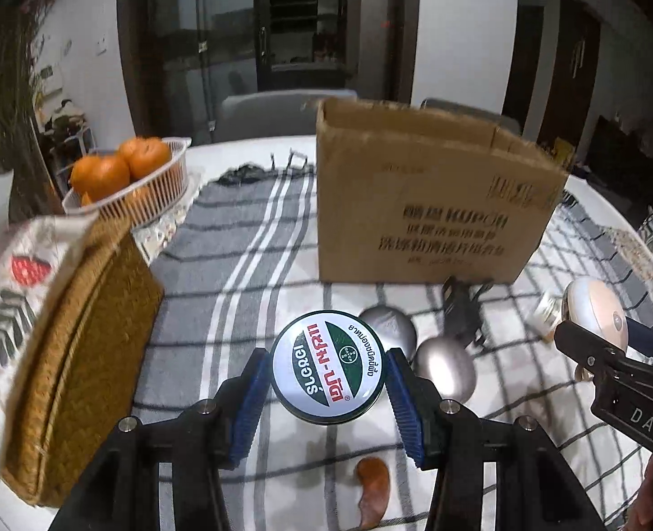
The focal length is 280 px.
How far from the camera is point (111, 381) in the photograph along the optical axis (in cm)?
15.1

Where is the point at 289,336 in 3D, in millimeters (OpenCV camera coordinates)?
(-15, 29, 109)

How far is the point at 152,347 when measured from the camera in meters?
0.217

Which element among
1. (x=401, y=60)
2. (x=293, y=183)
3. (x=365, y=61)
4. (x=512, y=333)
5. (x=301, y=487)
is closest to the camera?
(x=301, y=487)

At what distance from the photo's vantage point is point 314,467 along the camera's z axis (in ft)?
0.506

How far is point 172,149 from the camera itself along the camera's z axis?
0.441 m

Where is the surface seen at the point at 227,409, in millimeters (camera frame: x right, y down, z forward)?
(-30, 42, 70)

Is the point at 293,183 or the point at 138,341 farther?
the point at 293,183

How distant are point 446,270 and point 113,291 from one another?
0.295 m

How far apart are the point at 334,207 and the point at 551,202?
0.192 m

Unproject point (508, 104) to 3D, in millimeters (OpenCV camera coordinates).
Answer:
(2053, -1876, 2250)

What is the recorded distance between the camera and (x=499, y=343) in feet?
0.732

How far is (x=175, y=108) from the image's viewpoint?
50.00 inches

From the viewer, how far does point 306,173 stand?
45.3cm

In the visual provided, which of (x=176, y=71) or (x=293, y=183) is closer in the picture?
(x=293, y=183)

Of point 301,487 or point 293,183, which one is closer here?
point 301,487

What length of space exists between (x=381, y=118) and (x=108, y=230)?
0.307 metres

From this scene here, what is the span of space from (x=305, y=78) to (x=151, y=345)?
3.310m

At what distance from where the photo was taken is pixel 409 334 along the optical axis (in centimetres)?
20.8

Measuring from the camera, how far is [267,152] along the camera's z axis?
0.541 m

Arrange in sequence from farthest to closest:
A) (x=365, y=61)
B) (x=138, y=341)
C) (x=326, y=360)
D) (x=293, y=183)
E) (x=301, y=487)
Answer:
(x=365, y=61) > (x=293, y=183) > (x=138, y=341) > (x=301, y=487) > (x=326, y=360)

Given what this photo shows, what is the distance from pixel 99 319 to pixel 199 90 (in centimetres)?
158.0

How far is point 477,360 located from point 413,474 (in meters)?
0.117
